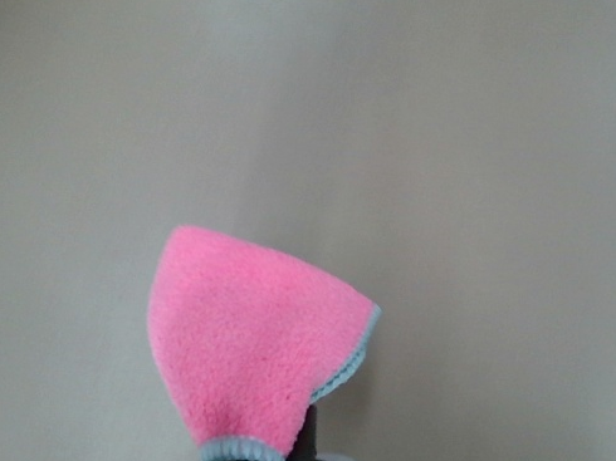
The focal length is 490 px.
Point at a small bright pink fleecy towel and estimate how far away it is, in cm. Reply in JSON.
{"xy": [257, 332], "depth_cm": 16.1}
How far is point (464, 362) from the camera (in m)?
0.442
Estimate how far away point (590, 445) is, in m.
0.439
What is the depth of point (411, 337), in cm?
44.0
